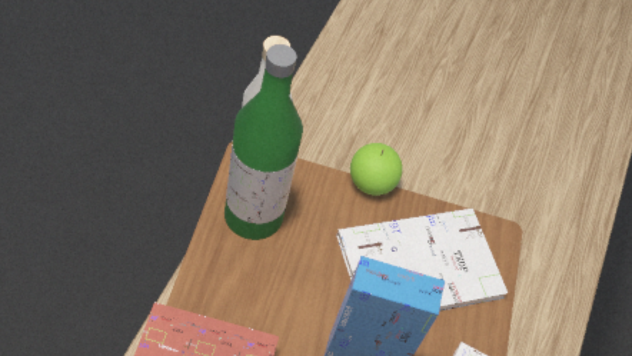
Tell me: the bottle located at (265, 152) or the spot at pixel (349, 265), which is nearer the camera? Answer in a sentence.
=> The bottle located at (265, 152) is nearer the lens.
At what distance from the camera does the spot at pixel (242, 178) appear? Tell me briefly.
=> About 100.6 cm from the camera.
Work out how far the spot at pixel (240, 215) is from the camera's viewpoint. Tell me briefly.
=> 106.6 cm or so.
